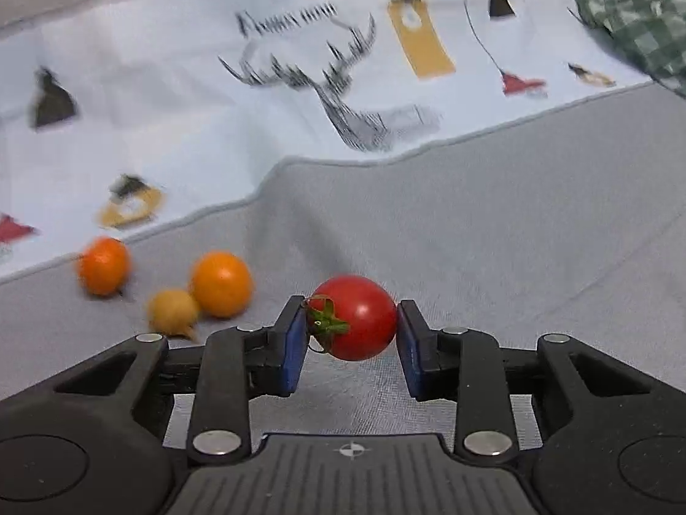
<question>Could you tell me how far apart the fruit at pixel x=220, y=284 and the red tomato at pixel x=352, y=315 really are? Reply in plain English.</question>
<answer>Straight-line distance, the fruit at pixel x=220, y=284 to the red tomato at pixel x=352, y=315: 5.7 inches.</answer>
